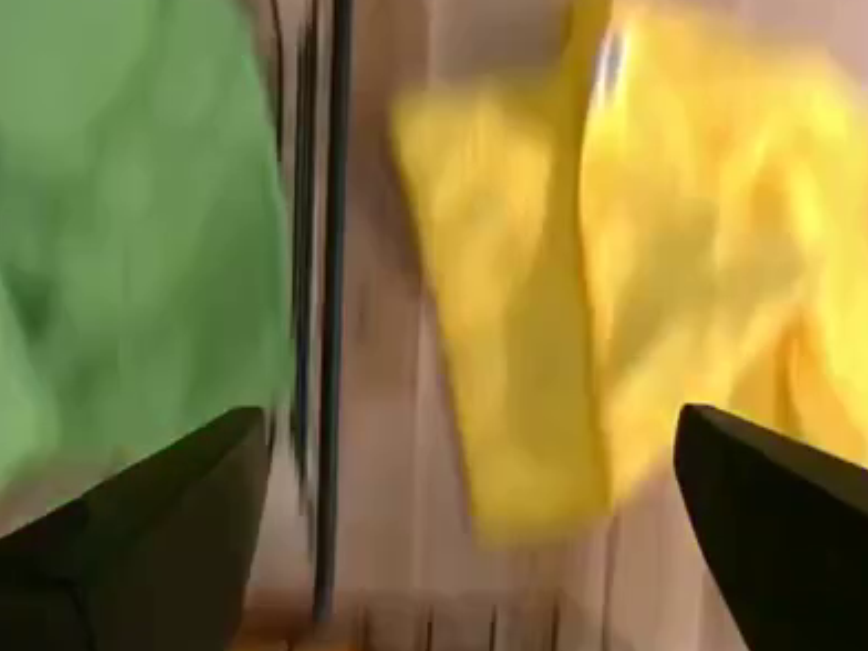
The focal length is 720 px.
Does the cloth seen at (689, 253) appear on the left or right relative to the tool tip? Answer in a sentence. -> Relative to the gripper, the cloth seen at (689, 253) is on the right.
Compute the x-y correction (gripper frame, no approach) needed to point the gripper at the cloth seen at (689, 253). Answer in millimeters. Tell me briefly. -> Move 98 mm to the right and 20 mm down.
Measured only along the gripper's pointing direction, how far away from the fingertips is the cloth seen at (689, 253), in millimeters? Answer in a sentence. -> The axial distance from the jaws to the cloth seen at (689, 253) is 176 mm.
